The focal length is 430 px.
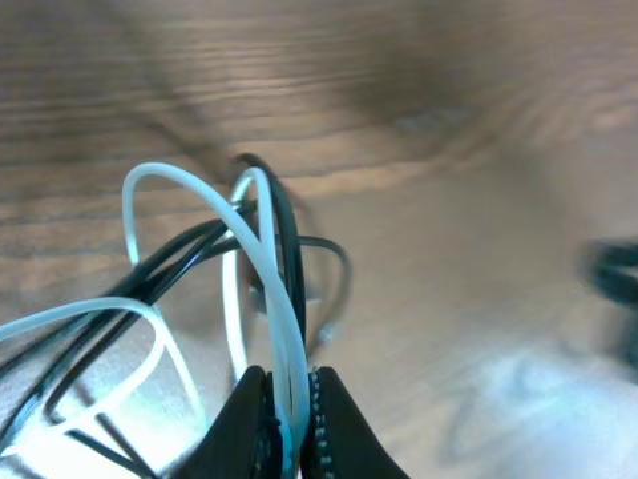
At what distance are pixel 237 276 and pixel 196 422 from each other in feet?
0.28

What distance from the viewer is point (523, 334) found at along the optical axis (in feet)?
1.30

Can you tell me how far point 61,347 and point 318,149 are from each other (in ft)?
0.63

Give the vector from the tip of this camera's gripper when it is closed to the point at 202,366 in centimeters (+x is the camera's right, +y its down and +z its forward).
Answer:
(-6.1, 4.0, 15.1)

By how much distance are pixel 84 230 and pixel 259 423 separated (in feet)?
0.61

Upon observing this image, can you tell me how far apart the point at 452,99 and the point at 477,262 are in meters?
0.14

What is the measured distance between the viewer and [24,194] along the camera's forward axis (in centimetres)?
20.4

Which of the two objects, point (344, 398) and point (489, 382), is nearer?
point (344, 398)

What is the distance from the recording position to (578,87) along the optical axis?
0.46m

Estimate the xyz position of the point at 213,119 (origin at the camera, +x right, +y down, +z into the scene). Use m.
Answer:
(-0.064, -0.072, 0.256)

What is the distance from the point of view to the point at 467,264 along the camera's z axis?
1.191 ft

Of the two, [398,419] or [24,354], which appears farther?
[398,419]

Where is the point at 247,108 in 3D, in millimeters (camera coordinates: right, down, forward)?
(-45, -82, 268)

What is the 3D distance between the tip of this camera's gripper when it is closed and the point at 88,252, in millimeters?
169

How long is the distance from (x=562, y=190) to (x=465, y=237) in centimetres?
14.8

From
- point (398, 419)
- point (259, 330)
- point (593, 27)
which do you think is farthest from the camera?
point (593, 27)

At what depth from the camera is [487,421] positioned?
36.7 centimetres

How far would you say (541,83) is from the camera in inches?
16.86

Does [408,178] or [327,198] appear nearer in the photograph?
[327,198]

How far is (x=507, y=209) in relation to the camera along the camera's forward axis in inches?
15.45

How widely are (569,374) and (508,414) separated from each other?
3.77 inches

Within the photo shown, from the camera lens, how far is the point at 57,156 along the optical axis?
0.21 metres

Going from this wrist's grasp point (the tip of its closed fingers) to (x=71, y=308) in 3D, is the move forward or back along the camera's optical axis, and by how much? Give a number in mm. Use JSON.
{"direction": "forward", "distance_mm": 116}

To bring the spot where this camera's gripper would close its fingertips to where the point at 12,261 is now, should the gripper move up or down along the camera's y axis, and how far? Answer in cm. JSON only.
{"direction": "up", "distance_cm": 2.3}

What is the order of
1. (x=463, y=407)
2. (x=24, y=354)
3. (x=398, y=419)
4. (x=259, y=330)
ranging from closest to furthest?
(x=24, y=354) < (x=259, y=330) < (x=398, y=419) < (x=463, y=407)

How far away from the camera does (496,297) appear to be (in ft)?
1.25

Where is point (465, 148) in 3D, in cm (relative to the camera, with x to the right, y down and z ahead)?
(12.2, -7.6, 36.8)
